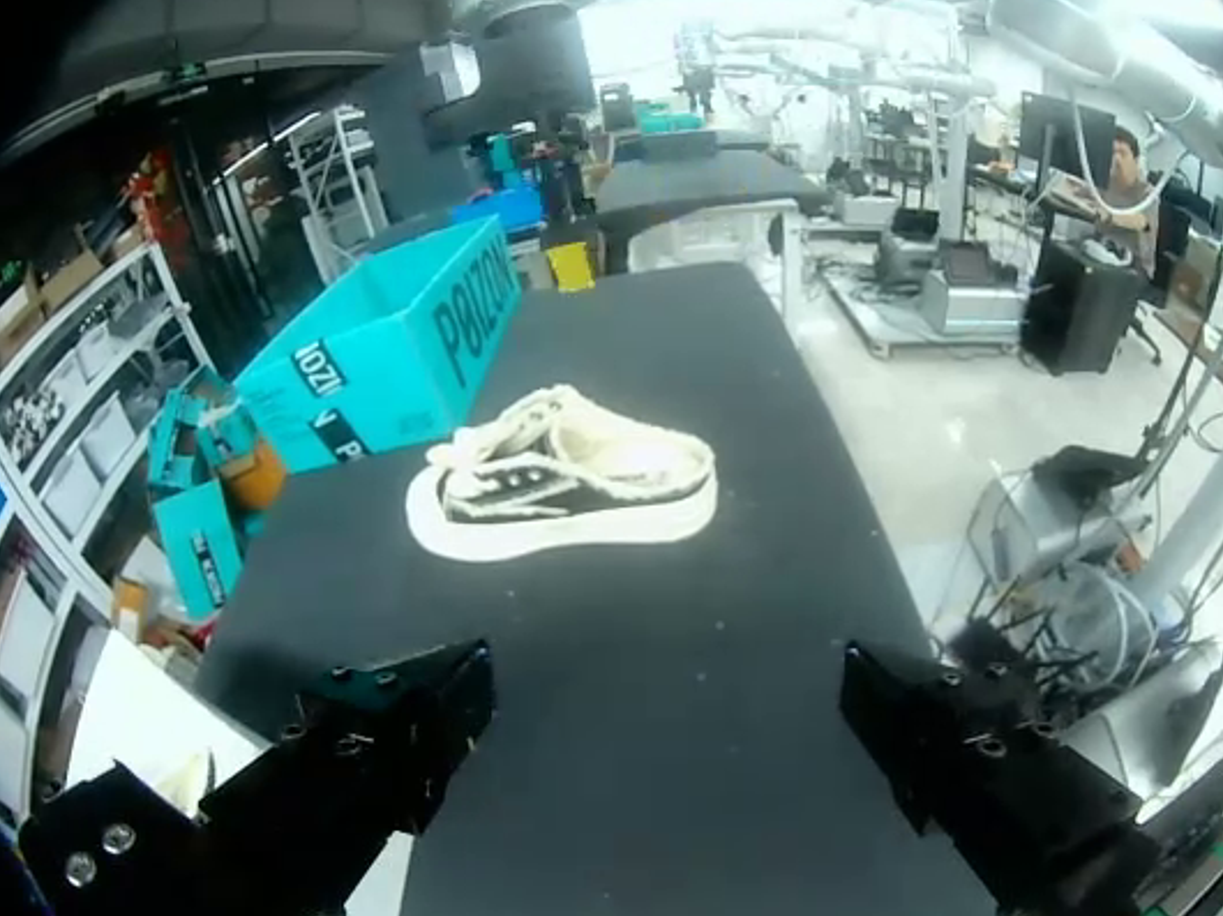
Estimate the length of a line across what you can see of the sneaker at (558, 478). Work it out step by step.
True size ≈ 11.8 cm
Opposite edges: (549, 389), (566, 543)
Size in the image = √((566 - 549)² + (543 - 389)²) = 155 px
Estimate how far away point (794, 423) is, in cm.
44.7
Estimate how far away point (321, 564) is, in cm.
39.8
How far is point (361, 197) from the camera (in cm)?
274.6
